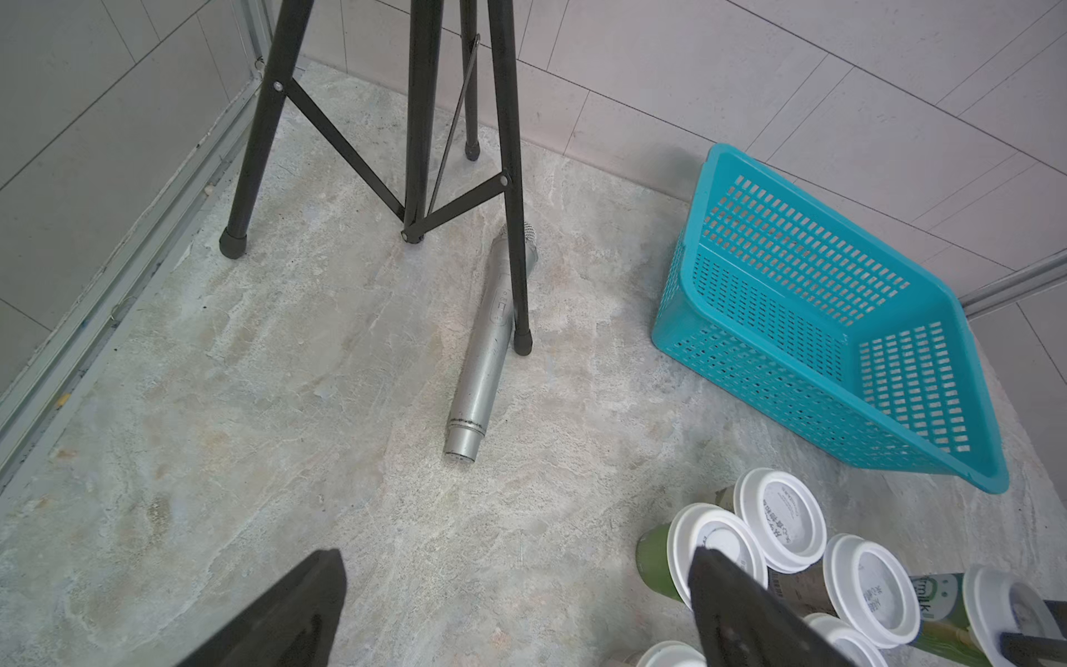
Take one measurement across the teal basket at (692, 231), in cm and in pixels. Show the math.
Actual size ≈ 24.3 cm
Edge pixels: (791, 429), (899, 254)
Apparent size = √((899 − 791)² + (429 − 254)²) = 206 px
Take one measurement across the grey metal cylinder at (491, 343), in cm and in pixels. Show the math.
Actual size ≈ 3.6 cm
Edge pixels: (469, 338), (509, 348)
Apparent size = √((509 − 469)² + (348 − 338)²) = 41 px
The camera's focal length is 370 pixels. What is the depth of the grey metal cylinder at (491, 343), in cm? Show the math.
Distance = focal length × actual size / apparent size = 370 × 3.6 / 41 = 32.5 cm
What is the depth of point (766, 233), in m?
0.469
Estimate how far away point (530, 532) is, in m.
0.296
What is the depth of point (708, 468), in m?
0.369
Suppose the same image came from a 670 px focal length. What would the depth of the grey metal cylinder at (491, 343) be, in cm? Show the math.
Distance = focal length × actual size / apparent size = 670 × 3.6 / 41 = 58.8 cm
